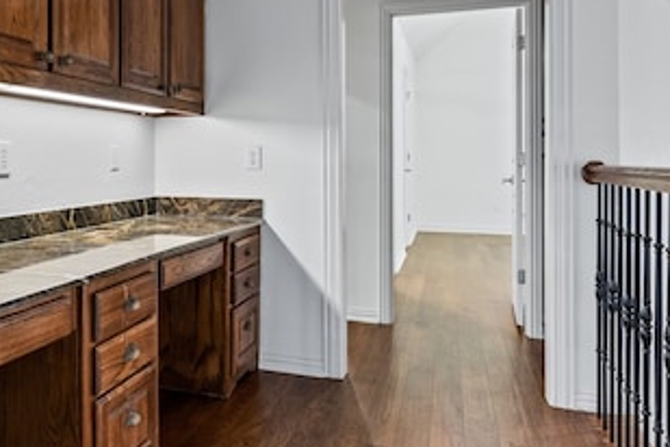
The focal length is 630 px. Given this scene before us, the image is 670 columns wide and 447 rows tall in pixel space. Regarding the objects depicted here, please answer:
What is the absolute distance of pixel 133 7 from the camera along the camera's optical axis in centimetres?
245

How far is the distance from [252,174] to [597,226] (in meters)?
1.60

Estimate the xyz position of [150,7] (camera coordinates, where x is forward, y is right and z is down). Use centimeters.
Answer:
(260, -80, -94)

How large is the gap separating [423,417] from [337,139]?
1334 millimetres

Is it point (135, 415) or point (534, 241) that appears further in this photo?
point (534, 241)

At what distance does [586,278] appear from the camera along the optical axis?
3.13 meters

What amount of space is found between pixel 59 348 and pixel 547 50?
2.54m

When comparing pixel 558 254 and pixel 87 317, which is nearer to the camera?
pixel 87 317

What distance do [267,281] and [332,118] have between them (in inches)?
35.8

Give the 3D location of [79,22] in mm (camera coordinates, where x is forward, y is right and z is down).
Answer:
(2060, -902, -707)

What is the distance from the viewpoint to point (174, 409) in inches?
110

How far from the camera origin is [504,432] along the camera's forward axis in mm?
2830

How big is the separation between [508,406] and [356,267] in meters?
1.59

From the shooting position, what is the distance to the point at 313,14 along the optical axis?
320 cm

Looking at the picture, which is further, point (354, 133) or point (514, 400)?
point (354, 133)

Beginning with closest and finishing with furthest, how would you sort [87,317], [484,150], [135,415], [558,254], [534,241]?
[87,317]
[135,415]
[558,254]
[534,241]
[484,150]

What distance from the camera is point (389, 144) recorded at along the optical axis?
14.4 feet

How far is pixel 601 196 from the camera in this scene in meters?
3.02

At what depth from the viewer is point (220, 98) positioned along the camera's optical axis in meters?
3.29

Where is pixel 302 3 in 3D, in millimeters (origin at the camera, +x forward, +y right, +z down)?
(3205, -176, -1141)

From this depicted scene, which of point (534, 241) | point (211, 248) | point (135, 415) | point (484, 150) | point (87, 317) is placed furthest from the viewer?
point (484, 150)

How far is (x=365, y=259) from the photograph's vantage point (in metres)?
4.46

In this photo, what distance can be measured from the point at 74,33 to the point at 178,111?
0.99 meters
